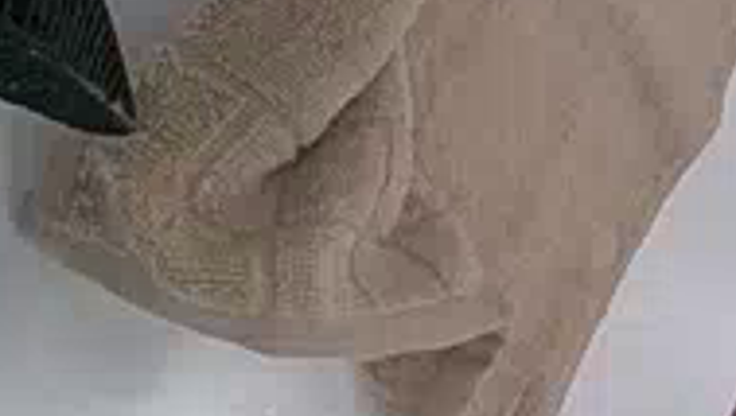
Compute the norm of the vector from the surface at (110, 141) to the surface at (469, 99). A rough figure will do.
around 5 inches

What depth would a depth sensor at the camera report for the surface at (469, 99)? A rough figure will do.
around 12 inches

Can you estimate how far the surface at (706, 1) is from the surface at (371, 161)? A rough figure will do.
around 8 inches

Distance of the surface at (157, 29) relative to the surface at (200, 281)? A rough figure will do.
around 3 inches

